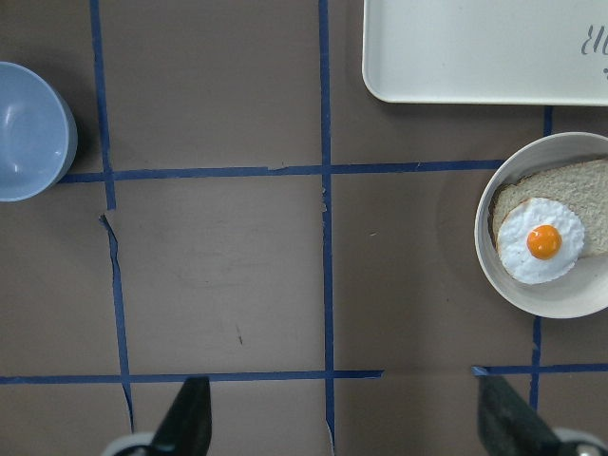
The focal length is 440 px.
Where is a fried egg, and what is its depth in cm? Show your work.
Pixel: (541, 233)
Opposite edges: (519, 281), (558, 202)
Apparent size = √((558 − 519)² + (281 − 202)²) = 88 px
True size ≈ 9.1 cm
Depth = focal length × true size ÷ apparent size = 440 × 9.1 ÷ 88 = 45.5 cm
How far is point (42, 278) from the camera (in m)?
0.504
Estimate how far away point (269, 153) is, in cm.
48.2
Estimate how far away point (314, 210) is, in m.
0.490
